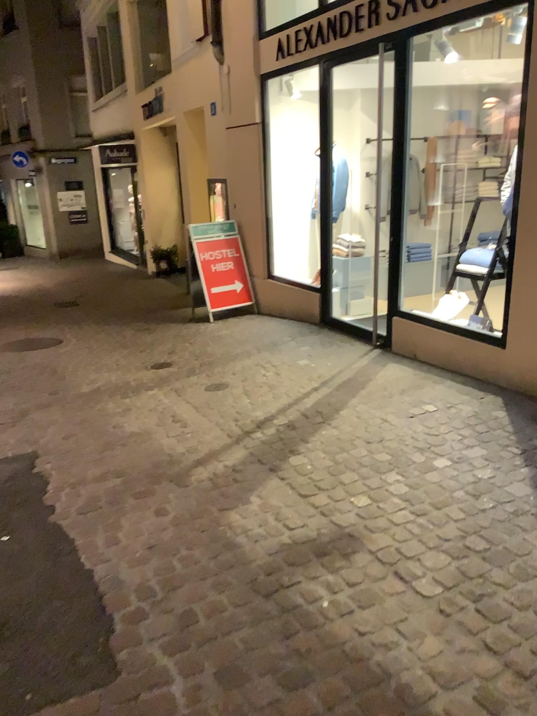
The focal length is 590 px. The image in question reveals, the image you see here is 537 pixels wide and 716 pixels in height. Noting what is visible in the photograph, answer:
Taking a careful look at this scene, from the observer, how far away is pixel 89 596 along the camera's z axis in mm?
2186

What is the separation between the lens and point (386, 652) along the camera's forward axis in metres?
1.84

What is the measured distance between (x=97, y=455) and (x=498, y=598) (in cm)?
227

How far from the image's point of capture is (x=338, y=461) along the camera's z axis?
3188 mm

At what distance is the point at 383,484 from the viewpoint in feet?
9.56

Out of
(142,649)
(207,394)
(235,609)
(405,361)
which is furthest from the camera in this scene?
(405,361)

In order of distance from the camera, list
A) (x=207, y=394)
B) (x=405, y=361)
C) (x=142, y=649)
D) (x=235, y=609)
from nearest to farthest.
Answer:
(x=142, y=649) < (x=235, y=609) < (x=207, y=394) < (x=405, y=361)

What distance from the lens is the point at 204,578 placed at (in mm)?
2252

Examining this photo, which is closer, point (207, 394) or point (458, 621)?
point (458, 621)

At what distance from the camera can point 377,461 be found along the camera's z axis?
315 cm

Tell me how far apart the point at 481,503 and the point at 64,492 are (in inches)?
79.3

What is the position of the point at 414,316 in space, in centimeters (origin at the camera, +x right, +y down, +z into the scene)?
(122, -28, 494)

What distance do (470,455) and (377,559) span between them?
1089 millimetres

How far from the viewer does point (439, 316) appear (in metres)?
4.78

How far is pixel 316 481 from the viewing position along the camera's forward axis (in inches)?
118

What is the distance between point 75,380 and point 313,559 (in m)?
3.23

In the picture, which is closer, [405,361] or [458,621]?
[458,621]

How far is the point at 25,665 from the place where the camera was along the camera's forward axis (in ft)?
6.15

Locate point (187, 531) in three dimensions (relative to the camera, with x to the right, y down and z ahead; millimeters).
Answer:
(-349, 790, 2594)

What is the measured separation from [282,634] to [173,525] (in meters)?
0.86

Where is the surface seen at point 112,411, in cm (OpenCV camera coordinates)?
(-109, 43, 419)

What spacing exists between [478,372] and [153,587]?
116 inches
